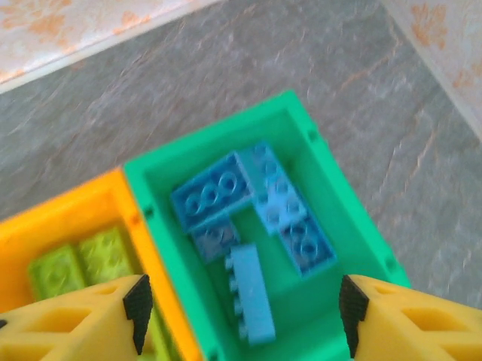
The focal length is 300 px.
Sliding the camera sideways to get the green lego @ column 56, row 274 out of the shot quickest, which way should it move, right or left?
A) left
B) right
B
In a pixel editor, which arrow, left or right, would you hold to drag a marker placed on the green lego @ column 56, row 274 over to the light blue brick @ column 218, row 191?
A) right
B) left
A
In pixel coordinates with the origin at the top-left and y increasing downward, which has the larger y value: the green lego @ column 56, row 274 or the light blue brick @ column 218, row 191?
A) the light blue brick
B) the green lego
B
